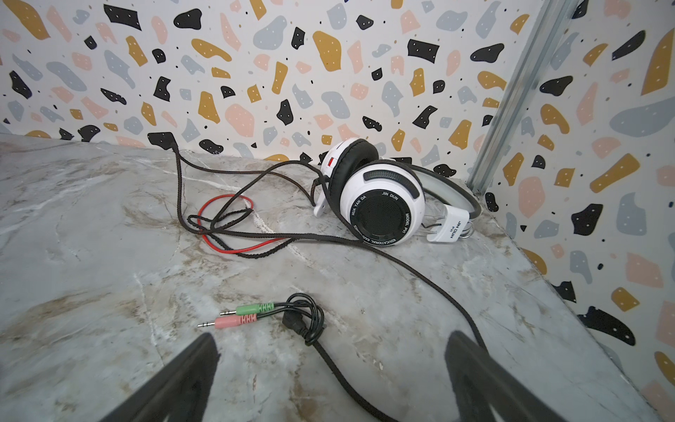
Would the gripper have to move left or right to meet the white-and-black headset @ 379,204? right
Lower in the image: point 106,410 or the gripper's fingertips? point 106,410
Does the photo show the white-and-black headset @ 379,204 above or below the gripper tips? above
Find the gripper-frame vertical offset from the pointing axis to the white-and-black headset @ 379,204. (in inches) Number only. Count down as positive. 0.9
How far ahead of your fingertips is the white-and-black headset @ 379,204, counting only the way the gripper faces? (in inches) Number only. 6.5
